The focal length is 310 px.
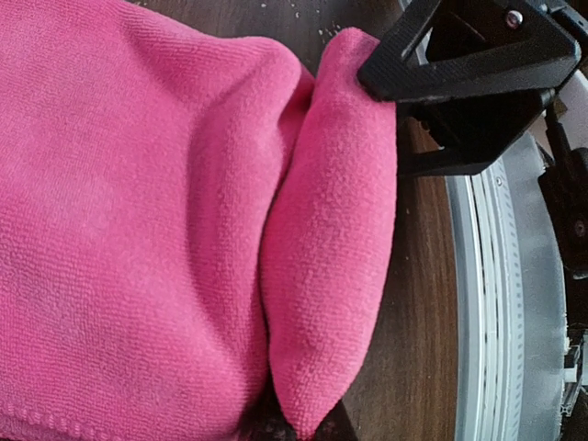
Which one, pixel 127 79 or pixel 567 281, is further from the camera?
pixel 567 281

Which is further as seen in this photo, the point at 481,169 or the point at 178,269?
the point at 481,169

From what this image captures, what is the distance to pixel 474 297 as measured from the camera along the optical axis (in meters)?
0.213

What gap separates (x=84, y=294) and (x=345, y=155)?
0.083 meters

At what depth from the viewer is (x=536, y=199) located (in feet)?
1.408

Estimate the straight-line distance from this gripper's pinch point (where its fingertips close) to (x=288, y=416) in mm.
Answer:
26

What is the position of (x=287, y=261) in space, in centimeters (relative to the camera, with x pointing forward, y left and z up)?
(8.3, 0.4, -0.9)

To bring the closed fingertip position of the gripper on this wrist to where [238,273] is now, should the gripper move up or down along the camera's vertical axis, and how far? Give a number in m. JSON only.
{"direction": "up", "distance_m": 0.041}

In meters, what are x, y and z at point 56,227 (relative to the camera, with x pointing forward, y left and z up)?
(0.069, 0.069, 0.001)

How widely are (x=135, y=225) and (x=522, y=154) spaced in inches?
21.77

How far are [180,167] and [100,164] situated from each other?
0.027m

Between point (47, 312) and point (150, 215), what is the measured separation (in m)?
0.043

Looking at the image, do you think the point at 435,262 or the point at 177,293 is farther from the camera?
the point at 435,262

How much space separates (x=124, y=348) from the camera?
69mm

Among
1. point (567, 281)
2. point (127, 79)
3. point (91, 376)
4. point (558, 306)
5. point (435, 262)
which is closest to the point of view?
point (91, 376)

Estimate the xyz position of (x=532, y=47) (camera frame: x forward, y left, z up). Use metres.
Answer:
(0.069, -0.075, 0.059)

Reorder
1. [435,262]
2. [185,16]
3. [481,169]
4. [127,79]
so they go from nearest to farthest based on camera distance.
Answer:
[127,79], [185,16], [481,169], [435,262]

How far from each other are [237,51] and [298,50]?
0.068 m

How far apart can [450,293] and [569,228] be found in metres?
0.092

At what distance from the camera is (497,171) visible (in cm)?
29.3

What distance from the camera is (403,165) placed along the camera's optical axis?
144 millimetres

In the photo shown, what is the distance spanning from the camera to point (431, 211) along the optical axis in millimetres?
190

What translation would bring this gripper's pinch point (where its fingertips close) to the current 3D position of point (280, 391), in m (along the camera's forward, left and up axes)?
(-0.020, 0.007, 0.011)

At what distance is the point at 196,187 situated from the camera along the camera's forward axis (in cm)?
9.3

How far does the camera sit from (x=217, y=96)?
9.8 cm

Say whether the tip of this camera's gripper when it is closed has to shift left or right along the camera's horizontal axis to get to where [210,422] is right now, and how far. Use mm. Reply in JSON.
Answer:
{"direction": "left", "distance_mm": 27}

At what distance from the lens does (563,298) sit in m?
0.513
